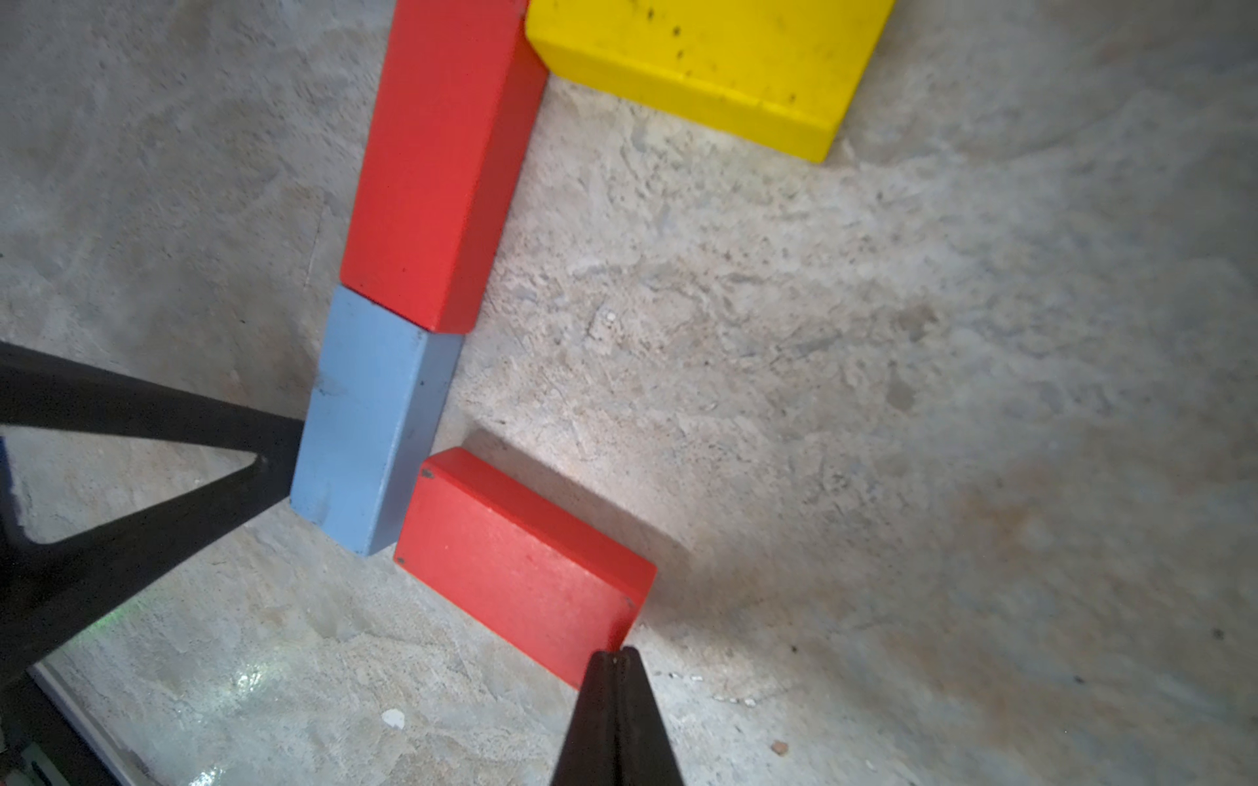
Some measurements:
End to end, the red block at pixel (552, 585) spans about 5.8 centimeters.
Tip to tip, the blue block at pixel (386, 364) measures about 6.0 centimeters.
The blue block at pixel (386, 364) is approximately 3.2 centimeters in width.
